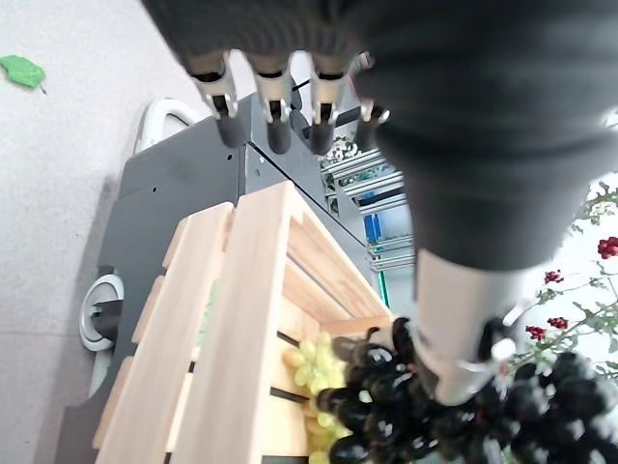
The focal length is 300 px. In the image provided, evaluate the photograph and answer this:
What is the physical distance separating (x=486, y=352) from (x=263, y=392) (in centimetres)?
12.6

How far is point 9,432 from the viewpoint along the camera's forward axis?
18.17 inches

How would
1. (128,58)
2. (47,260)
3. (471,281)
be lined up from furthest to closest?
(128,58) > (47,260) > (471,281)

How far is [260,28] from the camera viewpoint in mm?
70

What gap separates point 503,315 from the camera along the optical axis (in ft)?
0.248

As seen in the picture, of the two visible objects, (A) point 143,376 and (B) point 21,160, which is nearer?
(A) point 143,376

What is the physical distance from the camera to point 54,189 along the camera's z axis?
61.2cm

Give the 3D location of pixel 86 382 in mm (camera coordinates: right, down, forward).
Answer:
(-426, 249, 565)

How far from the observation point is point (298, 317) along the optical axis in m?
0.439

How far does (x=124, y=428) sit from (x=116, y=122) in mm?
808

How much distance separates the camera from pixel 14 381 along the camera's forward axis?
485mm

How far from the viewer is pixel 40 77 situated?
631mm

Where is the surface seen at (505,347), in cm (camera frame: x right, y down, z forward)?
(5.0, 2.6, 8.0)

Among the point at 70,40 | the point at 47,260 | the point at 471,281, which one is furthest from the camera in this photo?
the point at 70,40

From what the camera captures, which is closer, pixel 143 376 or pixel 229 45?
pixel 229 45

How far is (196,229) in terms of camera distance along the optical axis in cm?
29.8

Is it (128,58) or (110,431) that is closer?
(110,431)

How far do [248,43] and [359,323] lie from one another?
43.5cm

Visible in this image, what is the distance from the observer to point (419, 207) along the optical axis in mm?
70

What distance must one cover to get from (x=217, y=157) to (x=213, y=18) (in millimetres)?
481

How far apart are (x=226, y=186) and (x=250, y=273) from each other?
287 millimetres

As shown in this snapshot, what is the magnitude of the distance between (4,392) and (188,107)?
83.0 cm

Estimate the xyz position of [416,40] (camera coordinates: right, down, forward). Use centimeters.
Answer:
(1.7, -3.5, 5.1)
